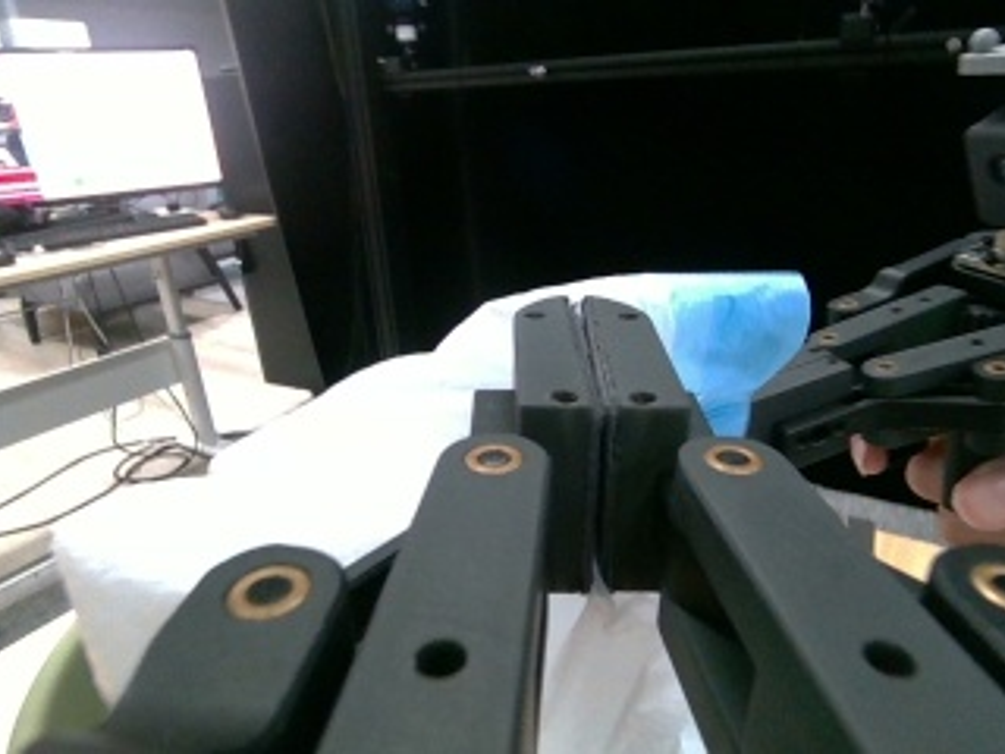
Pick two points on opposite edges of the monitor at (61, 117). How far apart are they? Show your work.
Physical size ~ 34.7 cm
Endpoints: (61, 51), (61, 202)
Size in pixels = 202 - 51 = 151 px
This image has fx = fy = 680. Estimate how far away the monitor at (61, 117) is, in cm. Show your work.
Distance = focal length * physical size / size in pixels = 680 * 34.7 / 151 = 156.3 cm
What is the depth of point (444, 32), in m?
1.521
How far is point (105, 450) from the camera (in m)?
2.175
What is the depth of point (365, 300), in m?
1.834
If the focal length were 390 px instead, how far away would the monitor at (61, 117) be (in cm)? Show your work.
Distance = focal length * physical size / size in pixels = 390 * 34.7 / 151 = 89.6 cm
